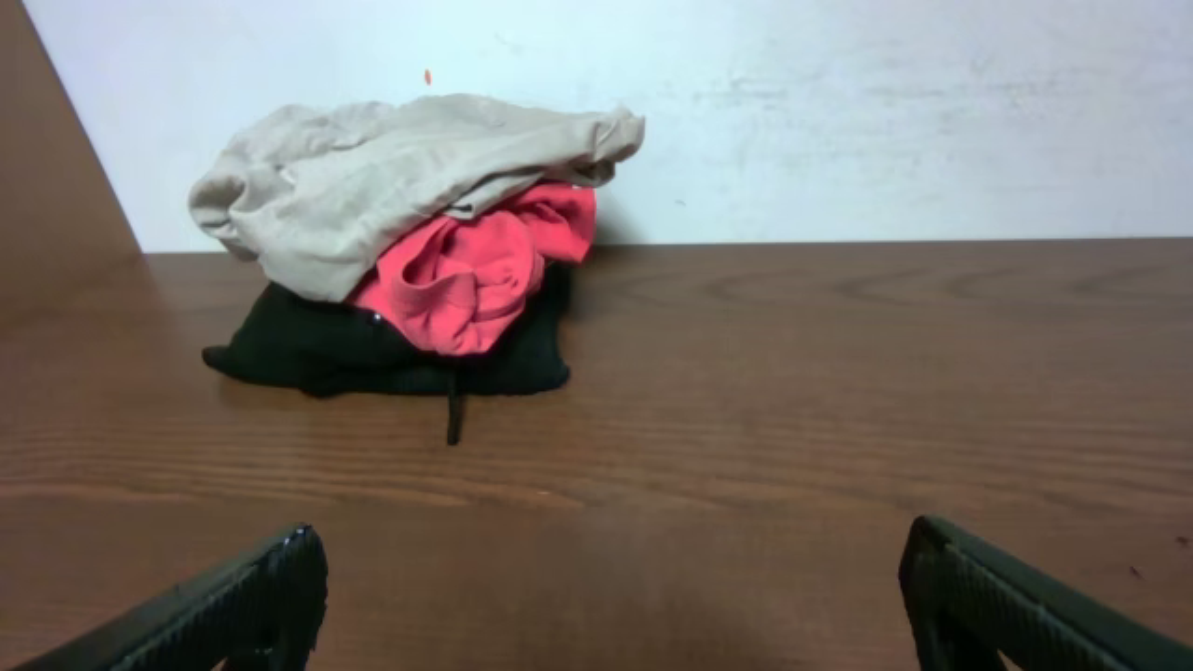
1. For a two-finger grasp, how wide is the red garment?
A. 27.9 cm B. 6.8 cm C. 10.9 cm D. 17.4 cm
B
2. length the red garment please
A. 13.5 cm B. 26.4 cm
A
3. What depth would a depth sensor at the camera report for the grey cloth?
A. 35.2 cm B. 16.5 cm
A
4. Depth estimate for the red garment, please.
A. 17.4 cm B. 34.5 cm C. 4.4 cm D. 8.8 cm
B
